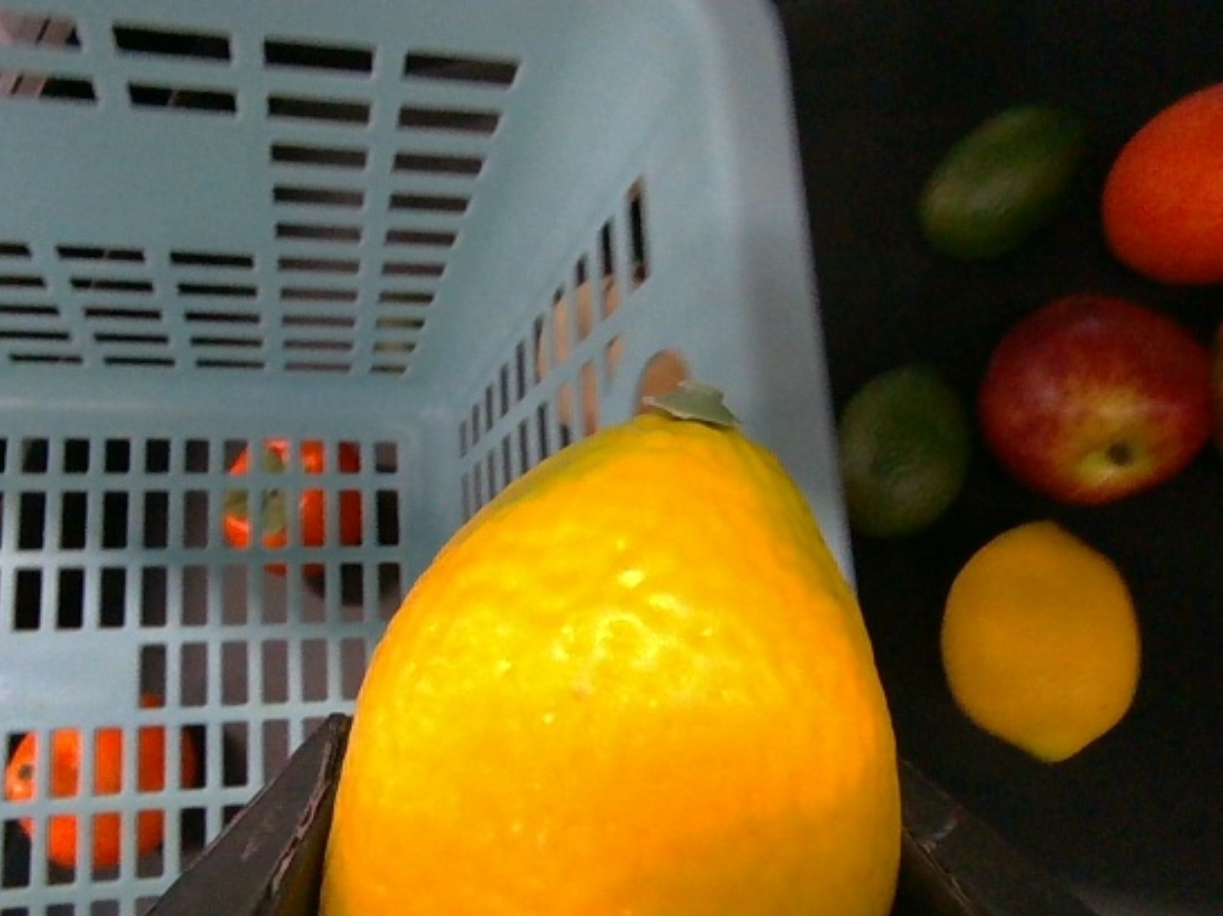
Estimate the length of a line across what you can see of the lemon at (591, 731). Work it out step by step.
Real span ≈ 4.6 cm
Endpoints: (352, 731), (892, 731)
Span in the image = 892 − 352 = 540 px
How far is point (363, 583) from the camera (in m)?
0.344
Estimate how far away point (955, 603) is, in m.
0.362
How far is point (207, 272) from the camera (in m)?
0.259
